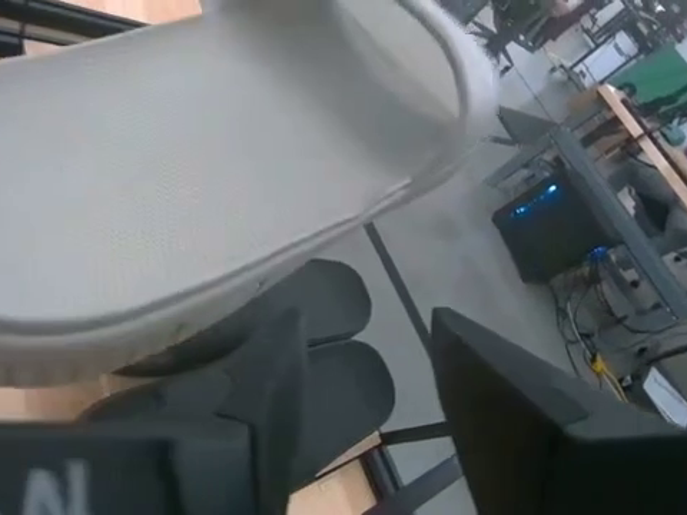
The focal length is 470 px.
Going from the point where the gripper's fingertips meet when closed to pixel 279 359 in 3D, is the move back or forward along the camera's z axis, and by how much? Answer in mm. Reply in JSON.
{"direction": "back", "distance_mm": 26}

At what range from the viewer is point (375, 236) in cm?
210.8

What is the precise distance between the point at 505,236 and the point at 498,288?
407mm

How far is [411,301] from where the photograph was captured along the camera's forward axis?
6.672 ft

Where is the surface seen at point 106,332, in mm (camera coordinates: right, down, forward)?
(-46, 14, 87)

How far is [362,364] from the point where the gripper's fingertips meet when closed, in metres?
0.283

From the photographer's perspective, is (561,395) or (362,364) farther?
(362,364)

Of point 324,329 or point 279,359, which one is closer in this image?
point 279,359

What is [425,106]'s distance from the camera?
0.161m

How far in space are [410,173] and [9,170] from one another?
4.23 inches

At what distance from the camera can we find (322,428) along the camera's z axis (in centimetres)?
33.1

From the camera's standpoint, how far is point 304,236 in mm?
125

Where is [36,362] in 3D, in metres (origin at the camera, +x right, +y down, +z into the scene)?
(-0.058, 0.020, 0.084)

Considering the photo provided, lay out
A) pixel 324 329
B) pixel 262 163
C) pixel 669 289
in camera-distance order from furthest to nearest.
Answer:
1. pixel 669 289
2. pixel 324 329
3. pixel 262 163

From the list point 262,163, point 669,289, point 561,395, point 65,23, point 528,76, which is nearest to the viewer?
point 561,395

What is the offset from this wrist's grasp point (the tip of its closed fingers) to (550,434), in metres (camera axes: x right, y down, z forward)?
(0.023, 0.005, -0.048)

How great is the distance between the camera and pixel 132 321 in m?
0.090

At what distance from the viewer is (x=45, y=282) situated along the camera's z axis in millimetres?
85

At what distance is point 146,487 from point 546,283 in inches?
121.61

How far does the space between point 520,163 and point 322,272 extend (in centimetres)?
286.3

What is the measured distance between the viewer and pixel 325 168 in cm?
14.6

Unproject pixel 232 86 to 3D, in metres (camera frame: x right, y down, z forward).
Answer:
(-0.037, -0.058, 0.154)

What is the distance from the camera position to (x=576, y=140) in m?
2.695

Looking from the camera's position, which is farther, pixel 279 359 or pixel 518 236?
pixel 518 236

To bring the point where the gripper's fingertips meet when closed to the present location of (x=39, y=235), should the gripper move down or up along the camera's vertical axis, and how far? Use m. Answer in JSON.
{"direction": "up", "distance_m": 0.022}

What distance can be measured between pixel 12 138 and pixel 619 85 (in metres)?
3.207

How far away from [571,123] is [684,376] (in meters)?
1.779
